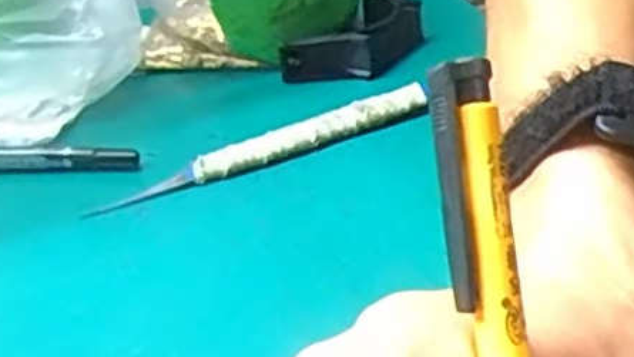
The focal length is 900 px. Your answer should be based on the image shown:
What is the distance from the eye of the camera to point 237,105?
1.390 feet

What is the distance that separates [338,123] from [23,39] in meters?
0.139

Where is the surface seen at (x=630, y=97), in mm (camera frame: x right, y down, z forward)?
(82, -21, 231)

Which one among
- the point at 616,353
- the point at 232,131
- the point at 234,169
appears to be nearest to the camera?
the point at 616,353

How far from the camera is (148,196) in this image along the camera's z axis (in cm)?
35.5

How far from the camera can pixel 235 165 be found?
36.6cm

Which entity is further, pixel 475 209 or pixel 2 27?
pixel 2 27

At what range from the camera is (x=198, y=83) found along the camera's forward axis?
45.1 centimetres

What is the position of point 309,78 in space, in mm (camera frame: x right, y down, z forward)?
(-3, -48, 436)

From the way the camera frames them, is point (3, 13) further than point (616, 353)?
Yes

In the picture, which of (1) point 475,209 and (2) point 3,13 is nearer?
(1) point 475,209

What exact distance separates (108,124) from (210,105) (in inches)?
1.84

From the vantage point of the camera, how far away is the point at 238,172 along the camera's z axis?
0.365m

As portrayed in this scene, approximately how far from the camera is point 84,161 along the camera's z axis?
14.72 inches

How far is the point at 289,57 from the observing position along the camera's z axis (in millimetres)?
436

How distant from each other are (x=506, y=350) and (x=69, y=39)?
12.05 inches

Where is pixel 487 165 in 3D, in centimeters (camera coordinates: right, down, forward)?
(2.9, -0.2, 15.0)

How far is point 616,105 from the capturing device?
23.0 cm

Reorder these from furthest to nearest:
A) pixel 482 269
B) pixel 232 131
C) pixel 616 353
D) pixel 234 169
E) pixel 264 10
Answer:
pixel 264 10, pixel 232 131, pixel 234 169, pixel 616 353, pixel 482 269

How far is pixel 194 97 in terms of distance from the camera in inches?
17.20

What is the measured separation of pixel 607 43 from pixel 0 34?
252 mm

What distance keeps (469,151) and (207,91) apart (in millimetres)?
304

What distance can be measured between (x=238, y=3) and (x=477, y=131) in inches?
12.16
